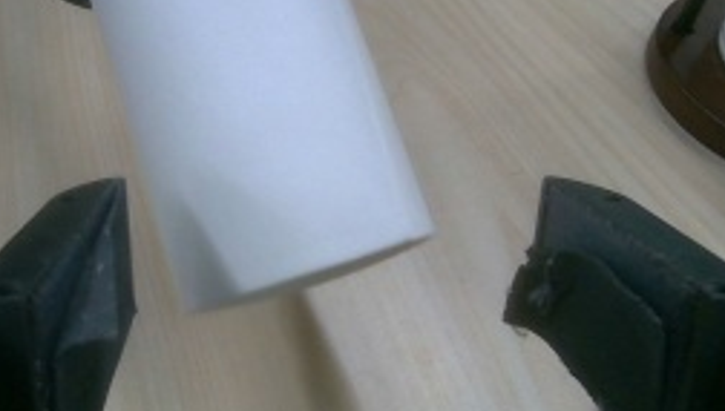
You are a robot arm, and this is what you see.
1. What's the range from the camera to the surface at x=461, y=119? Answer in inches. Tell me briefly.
That's 9.2 in.
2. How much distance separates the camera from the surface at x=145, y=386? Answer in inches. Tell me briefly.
Around 6.5 in.
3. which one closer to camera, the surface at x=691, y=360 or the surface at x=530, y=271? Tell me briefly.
Pretty sure it's the surface at x=691, y=360.
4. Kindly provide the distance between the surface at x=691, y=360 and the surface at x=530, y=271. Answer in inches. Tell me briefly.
Around 1.2 in.
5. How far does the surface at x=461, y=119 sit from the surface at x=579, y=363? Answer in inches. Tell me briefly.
Somewhere around 5.9 in.
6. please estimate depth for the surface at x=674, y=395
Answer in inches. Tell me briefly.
That's 3.0 in.
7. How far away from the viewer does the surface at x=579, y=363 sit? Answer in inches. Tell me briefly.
Around 3.7 in.
